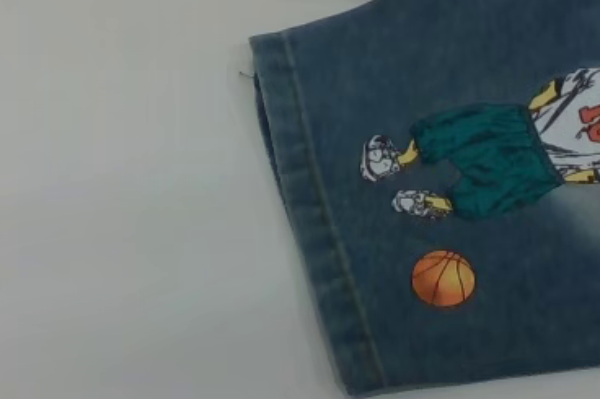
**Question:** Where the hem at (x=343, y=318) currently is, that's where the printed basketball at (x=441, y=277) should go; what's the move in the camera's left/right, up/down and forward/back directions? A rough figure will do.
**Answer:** Left by 4 cm, down by 2 cm, back by 0 cm

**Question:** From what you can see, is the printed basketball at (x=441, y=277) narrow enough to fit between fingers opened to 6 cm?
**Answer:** Yes

